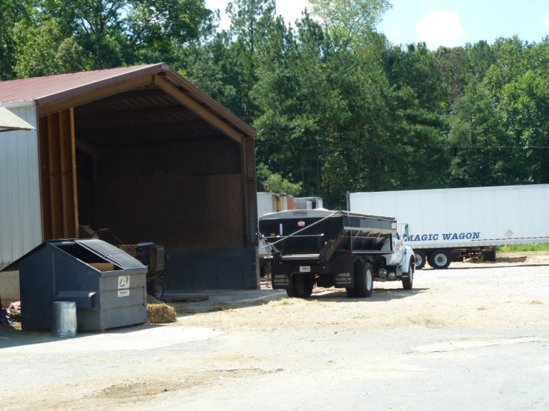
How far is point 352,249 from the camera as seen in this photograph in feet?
69.3

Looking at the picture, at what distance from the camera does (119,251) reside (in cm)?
1684

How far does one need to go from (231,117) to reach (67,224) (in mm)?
8003

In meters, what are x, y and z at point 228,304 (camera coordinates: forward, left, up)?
(21.33, 1.22, -2.62)

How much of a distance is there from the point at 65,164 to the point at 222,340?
28.7 ft

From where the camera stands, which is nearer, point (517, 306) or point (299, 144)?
point (517, 306)

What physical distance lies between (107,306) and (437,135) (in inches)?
1805

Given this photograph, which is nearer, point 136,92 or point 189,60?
point 136,92

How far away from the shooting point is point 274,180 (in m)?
48.4

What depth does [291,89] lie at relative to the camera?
5269 centimetres

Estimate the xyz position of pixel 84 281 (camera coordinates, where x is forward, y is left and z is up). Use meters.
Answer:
(15.39, 3.63, -1.46)

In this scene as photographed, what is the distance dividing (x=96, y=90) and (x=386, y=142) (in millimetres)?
37256

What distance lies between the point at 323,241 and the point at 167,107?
325 inches

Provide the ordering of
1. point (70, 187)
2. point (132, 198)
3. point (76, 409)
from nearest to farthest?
point (76, 409), point (70, 187), point (132, 198)

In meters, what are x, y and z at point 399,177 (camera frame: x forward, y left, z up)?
(56.78, -8.79, 1.98)

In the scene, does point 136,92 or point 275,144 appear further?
point 275,144

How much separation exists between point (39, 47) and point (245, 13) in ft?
59.9

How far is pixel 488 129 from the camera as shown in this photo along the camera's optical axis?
63531 mm

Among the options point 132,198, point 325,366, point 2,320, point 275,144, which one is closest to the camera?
point 325,366

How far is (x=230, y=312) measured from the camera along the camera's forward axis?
1886cm

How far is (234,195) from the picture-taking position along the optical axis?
28.6 meters

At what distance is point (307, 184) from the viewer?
54625 mm

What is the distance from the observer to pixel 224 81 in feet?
188
